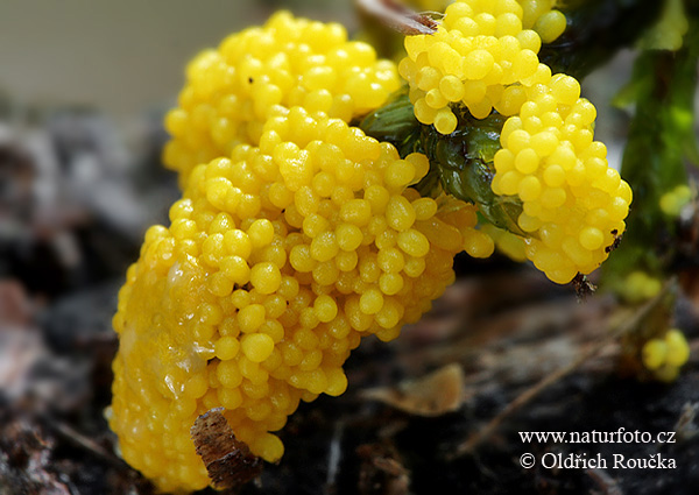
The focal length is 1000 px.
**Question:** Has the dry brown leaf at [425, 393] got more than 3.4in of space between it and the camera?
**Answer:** No

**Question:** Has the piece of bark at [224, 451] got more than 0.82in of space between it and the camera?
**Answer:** Yes

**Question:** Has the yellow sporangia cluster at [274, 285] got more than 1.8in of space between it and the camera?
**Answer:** No

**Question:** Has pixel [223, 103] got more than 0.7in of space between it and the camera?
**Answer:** Yes

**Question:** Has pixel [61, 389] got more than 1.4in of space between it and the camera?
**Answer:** Yes

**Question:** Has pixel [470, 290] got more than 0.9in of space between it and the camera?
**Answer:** Yes

